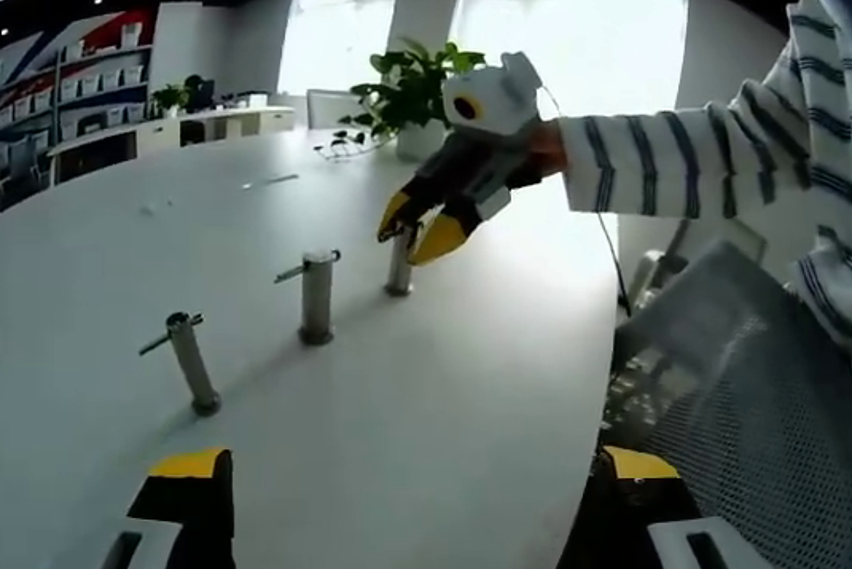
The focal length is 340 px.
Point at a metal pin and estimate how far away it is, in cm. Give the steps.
Location: (400, 274)
Edges: (397, 295), (401, 229)
Size in the image = √((401 − 397)² + (295 − 229)²) = 66 px
True size ≈ 6.0 cm
Distance = focal length × true size ÷ size in the image = 340 × 6.0 ÷ 66 = 30.9 cm
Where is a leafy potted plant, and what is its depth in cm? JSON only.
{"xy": [403, 104], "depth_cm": 74.9}
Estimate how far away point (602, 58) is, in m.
1.551
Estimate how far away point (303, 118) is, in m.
3.323
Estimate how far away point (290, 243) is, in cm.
35.2
